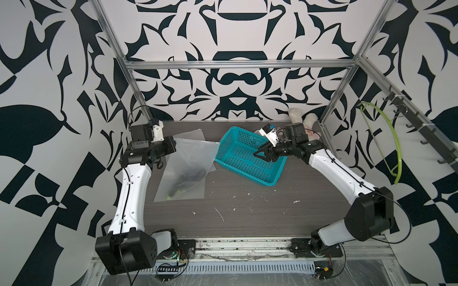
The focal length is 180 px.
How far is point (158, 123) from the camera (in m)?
0.704
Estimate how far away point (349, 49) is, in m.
0.909
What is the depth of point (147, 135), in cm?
58.7
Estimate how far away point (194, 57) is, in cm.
92.1
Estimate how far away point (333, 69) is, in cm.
99.6
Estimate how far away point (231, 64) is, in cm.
93.8
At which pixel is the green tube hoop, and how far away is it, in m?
(366, 103), 0.847 m
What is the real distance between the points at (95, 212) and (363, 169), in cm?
108.1
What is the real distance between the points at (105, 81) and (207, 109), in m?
0.559
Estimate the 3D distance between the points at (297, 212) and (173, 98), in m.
0.936
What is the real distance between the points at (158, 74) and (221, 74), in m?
0.348
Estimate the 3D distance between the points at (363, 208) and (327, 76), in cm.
82.2
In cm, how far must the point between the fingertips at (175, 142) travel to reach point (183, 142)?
3.2
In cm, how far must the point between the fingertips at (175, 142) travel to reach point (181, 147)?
4.8
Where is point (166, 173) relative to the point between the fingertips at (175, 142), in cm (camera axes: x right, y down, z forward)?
-4.6, 13.5, 1.9
